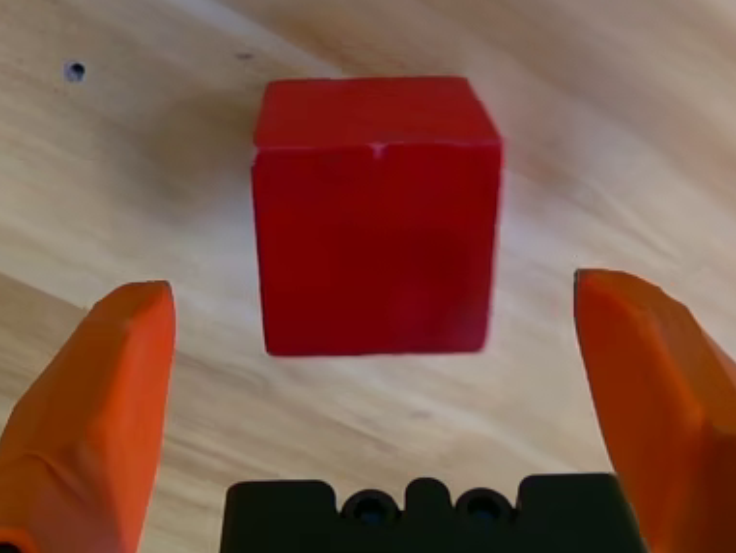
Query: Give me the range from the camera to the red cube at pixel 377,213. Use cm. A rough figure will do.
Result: 12 centimeters
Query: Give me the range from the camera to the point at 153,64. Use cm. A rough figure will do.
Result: 15 centimeters
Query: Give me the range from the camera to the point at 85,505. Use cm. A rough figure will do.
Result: 10 centimeters
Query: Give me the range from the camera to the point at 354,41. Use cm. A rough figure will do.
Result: 15 centimeters
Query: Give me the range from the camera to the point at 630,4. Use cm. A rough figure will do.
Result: 15 centimeters
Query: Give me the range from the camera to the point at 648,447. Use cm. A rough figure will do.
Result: 12 centimeters
